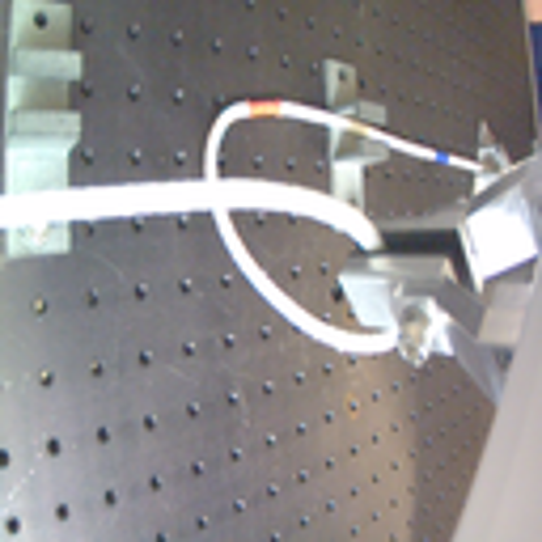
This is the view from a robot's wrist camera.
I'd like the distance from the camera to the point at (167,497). 21.7 cm
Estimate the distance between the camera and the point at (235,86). 24.5 cm
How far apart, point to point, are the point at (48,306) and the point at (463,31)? 43.5 cm
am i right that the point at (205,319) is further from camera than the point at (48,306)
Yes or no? yes
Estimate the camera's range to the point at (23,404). 17.5 cm
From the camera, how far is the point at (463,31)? 41.7 cm
